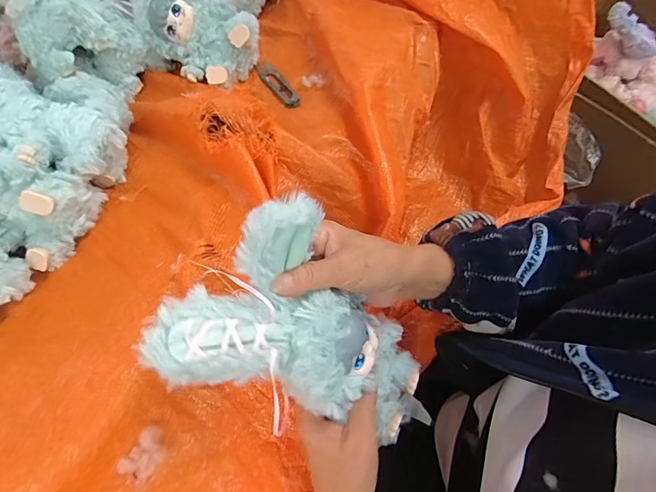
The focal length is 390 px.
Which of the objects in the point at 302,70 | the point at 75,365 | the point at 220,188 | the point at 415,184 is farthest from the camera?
the point at 415,184

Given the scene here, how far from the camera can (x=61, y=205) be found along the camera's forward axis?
0.357m

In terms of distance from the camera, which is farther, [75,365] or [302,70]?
[302,70]

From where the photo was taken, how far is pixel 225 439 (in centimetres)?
35.7

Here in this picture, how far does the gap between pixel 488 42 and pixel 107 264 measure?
0.552 meters

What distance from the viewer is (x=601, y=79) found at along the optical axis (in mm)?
1115

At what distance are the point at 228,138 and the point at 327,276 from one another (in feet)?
0.680

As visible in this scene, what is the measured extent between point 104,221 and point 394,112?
0.360 m

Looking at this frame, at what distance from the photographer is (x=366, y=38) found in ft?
1.640

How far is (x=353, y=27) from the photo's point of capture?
515mm

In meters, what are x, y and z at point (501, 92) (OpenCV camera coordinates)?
(0.255, -0.225, 0.568)

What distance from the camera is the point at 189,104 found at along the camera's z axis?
1.383 feet

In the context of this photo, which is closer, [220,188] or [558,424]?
[558,424]

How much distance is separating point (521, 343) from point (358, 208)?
0.720ft

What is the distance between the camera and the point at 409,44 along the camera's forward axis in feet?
1.745

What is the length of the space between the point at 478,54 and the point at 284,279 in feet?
1.609

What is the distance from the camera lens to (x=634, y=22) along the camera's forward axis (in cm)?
101.6

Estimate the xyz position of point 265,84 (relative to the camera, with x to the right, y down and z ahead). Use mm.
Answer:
(-82, -213, 510)

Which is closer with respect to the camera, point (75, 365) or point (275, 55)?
point (75, 365)

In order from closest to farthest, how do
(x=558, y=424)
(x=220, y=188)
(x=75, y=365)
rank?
(x=558, y=424)
(x=75, y=365)
(x=220, y=188)

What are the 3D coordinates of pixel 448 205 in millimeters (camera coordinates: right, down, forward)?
(188, -63, 606)

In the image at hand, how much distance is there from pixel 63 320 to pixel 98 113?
0.208 m

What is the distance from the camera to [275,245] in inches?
9.73
